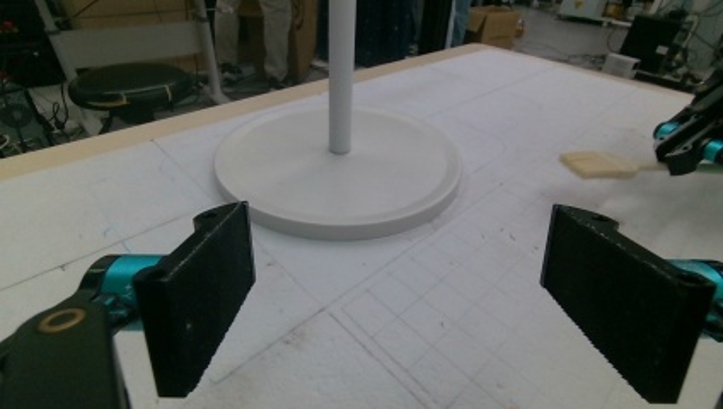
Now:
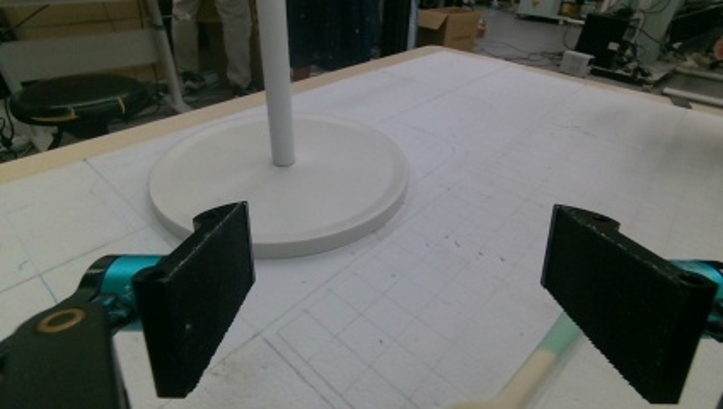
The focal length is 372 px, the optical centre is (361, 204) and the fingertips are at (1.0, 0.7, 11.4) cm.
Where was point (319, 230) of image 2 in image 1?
[378, 216]
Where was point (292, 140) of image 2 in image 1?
[349, 129]
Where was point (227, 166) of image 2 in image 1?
[286, 151]
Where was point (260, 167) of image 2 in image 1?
[317, 154]
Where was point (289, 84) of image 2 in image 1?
[352, 73]
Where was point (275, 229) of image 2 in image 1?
[335, 213]
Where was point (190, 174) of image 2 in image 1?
[251, 157]
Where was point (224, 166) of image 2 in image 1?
[283, 151]
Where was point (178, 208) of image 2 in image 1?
[243, 188]
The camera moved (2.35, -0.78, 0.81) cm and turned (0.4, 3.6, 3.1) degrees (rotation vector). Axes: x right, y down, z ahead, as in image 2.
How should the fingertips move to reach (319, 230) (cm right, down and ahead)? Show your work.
Match in image 1: (378, 216)
Lens distortion: small
With the camera's turn undone = (378, 216) rotated by (-0.4, -3.6, -3.1) degrees = (355, 218)
Parallax in x = 355 − 319 = 36 px
Pixels from centre = 355 − 361 = -6 px
Depth = (focal length × move right − pixels from centre × move ahead) / parallax = (372 × 2.35 − (-6) × 0.81) / 36 = (874.2 − (-4.86)) / 36 = 879.06 / 36 = 24.4 cm
Right of the camera = (x − centre x) × depth / focal length = (319 − 361) × 24.4 / 372 = -2.8 cm
Down from the camera = (y − centre y) × depth / focal length = (230 − 204) × 24.4 / 372 = 1.7 cm
Offset = (right, down, depth) − fingertips = (-2.8, 1.7, 24.4) − (1.0, 0.7, 11.4) = (-3.8, 1.0, 13.0) cm
Would the fingertips close on that exact spot? no
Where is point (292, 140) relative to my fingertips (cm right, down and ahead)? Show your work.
Match in image 1: (349, 129)
Lens distortion: small
With the camera's turn undone = (349, 129) rotated by (-0.4, -3.6, -3.1) degrees = (322, 133)
Parallax in x = 322 − 292 = 30 px
Pixels from centre = 322 − 361 = -39 px
Depth = (focal length × move right − pixels from centre × move ahead) / parallax = (372 × 2.35 − (-39) × 0.81) / 30 = (874.2 − (-31.59)) / 30 = 905.79 / 30 = 30.2 cm
Right of the camera = (x − centre x) × depth / focal length = (292 − 361) × 30.2 / 372 = -5.6 cm
Down from the camera = (y − centre y) × depth / focal length = (140 − 204) × 30.2 / 372 = -5.2 cm
Offset = (right, down, depth) − fingertips = (-5.6, -5.2, 30.2) − (1.0, 0.7, 11.4) = (-6.6, -5.9, 18.8) cm
Would the fingertips close on that exact spot? no
